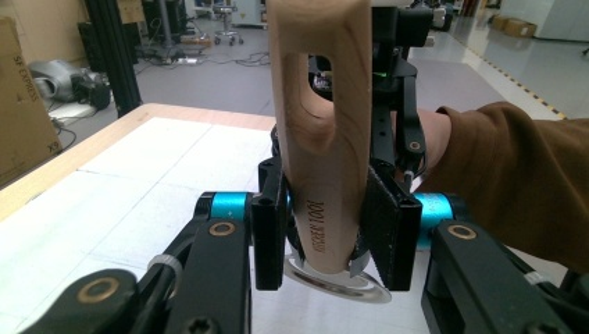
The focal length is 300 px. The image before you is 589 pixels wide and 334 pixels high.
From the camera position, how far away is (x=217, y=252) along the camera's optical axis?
6.1cm

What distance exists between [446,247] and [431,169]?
0.642 ft

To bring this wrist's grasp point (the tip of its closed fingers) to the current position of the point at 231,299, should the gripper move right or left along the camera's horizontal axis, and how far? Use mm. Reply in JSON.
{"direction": "left", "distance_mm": 20}

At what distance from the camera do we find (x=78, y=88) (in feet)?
6.832

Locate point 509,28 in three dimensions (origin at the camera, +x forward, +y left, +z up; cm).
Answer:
(414.5, -297.1, 191.7)

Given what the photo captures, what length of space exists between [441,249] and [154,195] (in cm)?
40.2

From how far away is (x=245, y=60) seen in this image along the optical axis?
3315 mm

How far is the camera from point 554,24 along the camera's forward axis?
3700 mm

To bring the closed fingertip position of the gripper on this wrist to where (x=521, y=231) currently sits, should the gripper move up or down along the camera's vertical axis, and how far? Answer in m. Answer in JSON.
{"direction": "down", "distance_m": 0.046}

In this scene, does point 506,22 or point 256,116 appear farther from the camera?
point 506,22

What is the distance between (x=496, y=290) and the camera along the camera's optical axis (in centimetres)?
5.0

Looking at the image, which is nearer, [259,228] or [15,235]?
[259,228]

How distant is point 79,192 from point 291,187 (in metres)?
0.421

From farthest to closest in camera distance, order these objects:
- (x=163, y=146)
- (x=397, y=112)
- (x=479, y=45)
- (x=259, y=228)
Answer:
1. (x=479, y=45)
2. (x=163, y=146)
3. (x=397, y=112)
4. (x=259, y=228)

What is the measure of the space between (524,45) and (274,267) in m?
5.313

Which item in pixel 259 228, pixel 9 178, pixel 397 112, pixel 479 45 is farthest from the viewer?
pixel 479 45

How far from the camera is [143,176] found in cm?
43.7

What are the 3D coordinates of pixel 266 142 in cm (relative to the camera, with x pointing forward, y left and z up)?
(53.3, 5.1, 4.3)

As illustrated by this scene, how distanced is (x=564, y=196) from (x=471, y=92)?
8.429ft

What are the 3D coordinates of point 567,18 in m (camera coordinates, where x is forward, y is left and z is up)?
(3.637, -3.300, 1.791)

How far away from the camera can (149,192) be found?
406 mm

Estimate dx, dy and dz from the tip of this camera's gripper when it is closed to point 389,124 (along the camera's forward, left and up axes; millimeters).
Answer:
(49, -42, 30)

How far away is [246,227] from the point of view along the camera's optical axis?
0.073 metres

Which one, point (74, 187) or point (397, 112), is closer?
point (397, 112)

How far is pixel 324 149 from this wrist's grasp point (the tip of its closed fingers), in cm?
3.6

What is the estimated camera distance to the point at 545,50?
148.38 inches

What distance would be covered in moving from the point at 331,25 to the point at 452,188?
0.724 feet
